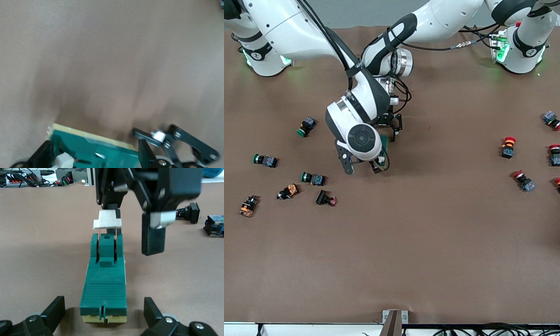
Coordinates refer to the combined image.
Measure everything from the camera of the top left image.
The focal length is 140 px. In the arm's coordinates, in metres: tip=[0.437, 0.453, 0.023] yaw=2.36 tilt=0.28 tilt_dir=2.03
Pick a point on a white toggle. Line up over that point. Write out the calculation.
White toggle: pixel (61, 164)
Going straight down, the gripper lands at: (95, 141)
Offset right in the image ≈ -0.037 m
Offset up in the image ≈ 0.008 m (as if seen from straight overhead; perspective puts the point's pixel below the landing spot)
Image right, in the arm's axes = (cos(yaw), sin(yaw)) = (cos(2.36), sin(2.36)) = (-0.710, 0.704)
Image up, in the arm's axes = (-sin(yaw), cos(yaw)) = (-0.704, -0.710)
Move = offset right × image right + offset up × image up = -0.037 × (-0.710, 0.704) + 0.008 × (-0.704, -0.710) = (0.021, -0.032) m
New position = tip + move = (0.437, 0.453) + (0.021, -0.032) = (0.458, 0.421) m
Distance to move = √(0.021² + (-0.032)²) = 0.038 m
Lined up already (within 0.02 m)? 0.038 ≥ 0.02, so no
